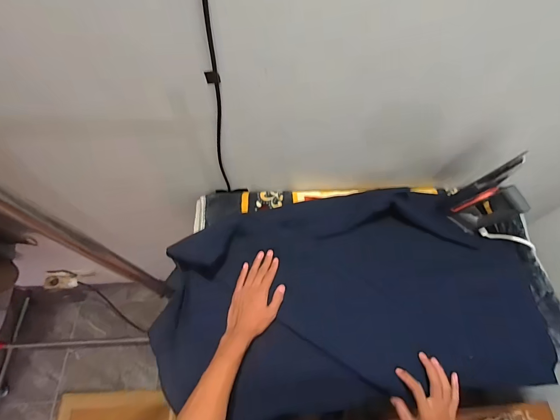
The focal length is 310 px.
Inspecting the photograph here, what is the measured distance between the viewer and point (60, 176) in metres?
0.689

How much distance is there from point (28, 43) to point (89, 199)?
31.8 cm

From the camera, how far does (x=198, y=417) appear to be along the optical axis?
437 millimetres

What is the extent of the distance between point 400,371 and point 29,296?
1749 mm

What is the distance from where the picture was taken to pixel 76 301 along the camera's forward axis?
5.133 ft

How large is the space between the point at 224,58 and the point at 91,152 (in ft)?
1.467

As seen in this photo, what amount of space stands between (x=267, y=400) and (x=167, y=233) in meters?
0.508

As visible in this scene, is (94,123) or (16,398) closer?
(94,123)

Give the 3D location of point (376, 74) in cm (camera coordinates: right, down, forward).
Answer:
(14.9, -20.7, 46.5)

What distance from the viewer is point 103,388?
55.77 inches

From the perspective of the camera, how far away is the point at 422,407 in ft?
1.715

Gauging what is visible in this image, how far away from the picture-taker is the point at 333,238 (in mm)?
701

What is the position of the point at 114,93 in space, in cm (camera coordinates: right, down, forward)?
(-37.0, -26.4, 72.9)

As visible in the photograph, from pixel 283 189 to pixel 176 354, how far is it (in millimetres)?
416

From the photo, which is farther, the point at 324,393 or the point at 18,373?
the point at 18,373

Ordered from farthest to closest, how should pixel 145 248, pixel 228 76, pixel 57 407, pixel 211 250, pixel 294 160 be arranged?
pixel 57 407, pixel 145 248, pixel 294 160, pixel 211 250, pixel 228 76

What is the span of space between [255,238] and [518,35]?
67.2cm

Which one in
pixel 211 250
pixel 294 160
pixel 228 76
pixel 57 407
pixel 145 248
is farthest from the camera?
pixel 57 407

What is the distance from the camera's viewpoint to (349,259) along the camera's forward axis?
693 mm

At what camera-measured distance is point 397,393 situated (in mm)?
605

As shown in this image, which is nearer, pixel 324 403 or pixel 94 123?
pixel 324 403

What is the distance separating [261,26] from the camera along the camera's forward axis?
0.416 meters

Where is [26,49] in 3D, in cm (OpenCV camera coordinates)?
(-45.3, -28.8, 59.3)
